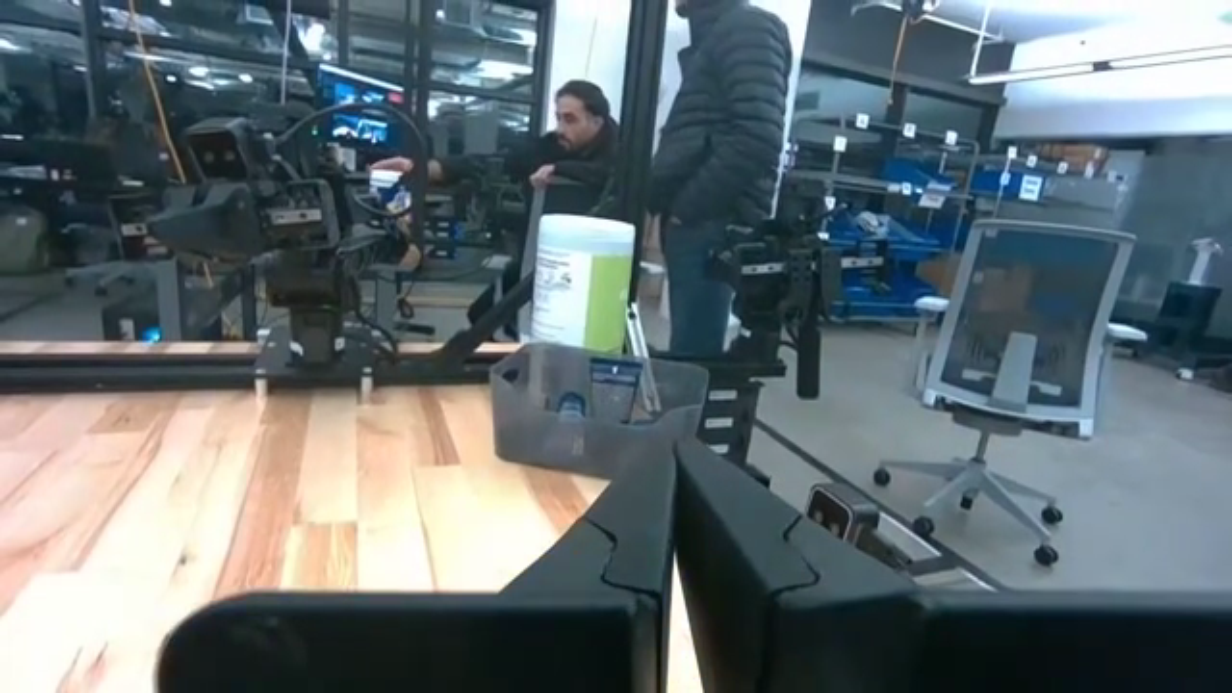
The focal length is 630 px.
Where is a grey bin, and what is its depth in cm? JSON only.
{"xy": [588, 445], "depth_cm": 56.2}
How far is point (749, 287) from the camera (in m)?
0.877
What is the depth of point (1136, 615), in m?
0.035
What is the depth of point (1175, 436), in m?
3.641
